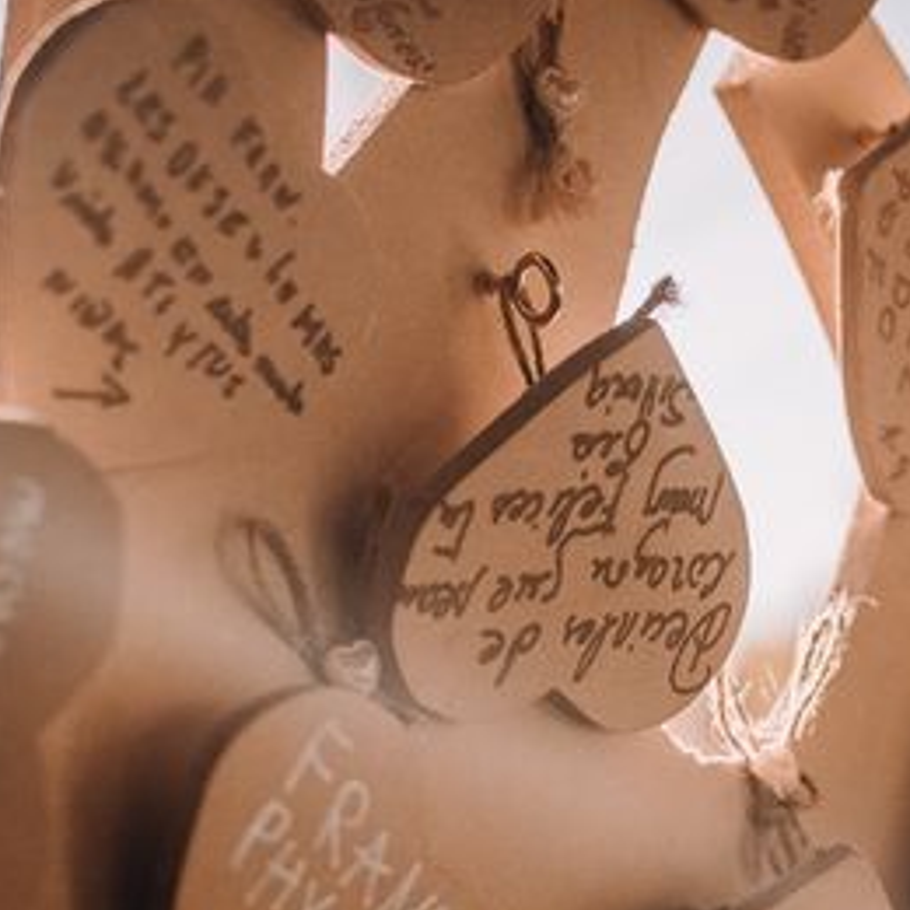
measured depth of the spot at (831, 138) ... 42.8 cm
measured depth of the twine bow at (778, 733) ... 42.1 cm
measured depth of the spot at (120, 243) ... 32.9 cm
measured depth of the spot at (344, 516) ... 36.2 cm
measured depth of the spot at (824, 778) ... 42.7 cm
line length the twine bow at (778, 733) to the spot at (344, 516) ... 9.5 cm
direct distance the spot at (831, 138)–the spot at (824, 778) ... 10.7 cm
